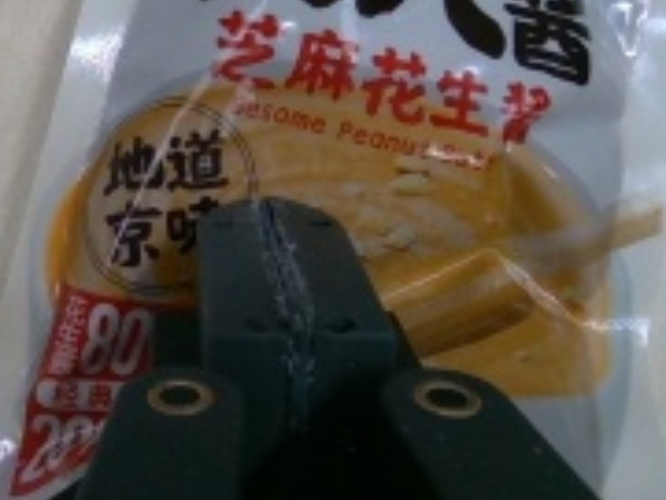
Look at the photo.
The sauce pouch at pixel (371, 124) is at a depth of 4 in.
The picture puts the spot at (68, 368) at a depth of 3 in.
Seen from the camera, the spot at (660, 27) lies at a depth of 5 in.
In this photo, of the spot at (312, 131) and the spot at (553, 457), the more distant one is the spot at (312, 131).
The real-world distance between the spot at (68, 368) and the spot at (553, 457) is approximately 2 in.
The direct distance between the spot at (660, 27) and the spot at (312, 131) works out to 3 in.
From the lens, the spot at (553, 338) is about 4 in away.
